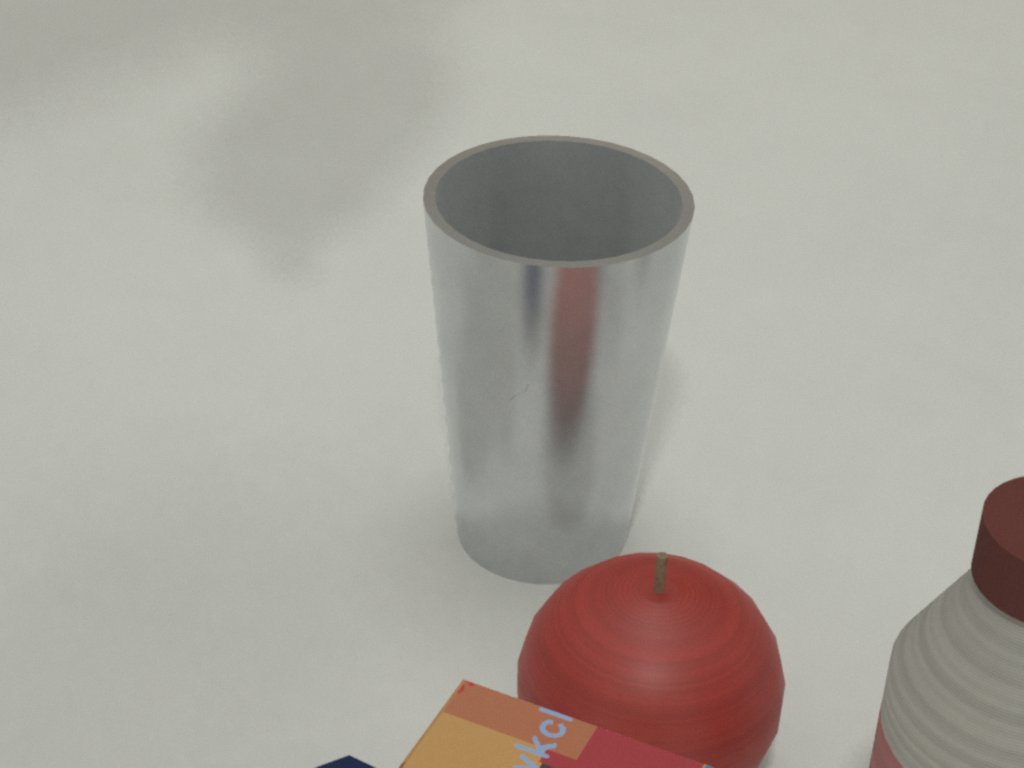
The cup at 551,340 is how far from the camera? Approx. 484 millimetres
Distance of the spot at 603,558 from the lens? Approx. 541 millimetres
How far does the spot at 558,465 lie from the point of view of this shot? Approx. 510 millimetres
Is the spot at 422,274 nearer the camera than the spot at 595,682, or is it the reverse? The spot at 595,682
Give the depth of the spot at 754,671 relative to the camera. Approx. 443 millimetres
i need the depth for the spot at 44,365 Approx. 618 millimetres
